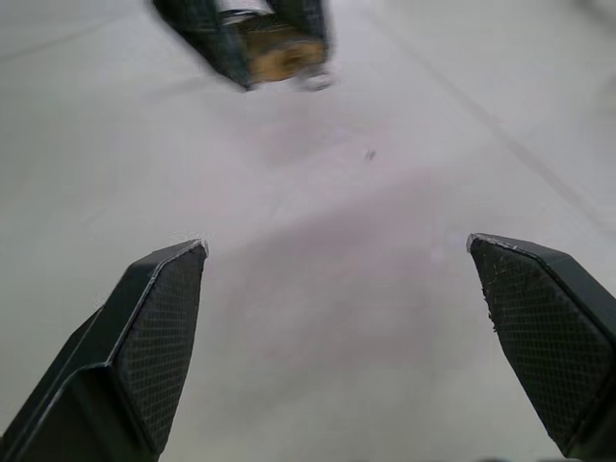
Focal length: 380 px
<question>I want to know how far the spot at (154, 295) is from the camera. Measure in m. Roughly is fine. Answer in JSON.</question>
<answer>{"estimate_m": 0.07}</answer>
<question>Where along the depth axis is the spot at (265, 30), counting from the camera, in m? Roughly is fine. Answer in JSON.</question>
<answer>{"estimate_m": 0.12}</answer>
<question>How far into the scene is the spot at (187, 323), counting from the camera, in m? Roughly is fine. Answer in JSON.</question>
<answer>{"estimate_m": 0.08}</answer>
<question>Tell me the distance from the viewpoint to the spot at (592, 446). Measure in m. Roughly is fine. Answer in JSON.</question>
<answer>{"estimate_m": 0.06}</answer>
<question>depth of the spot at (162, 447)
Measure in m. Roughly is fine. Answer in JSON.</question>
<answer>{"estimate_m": 0.07}</answer>
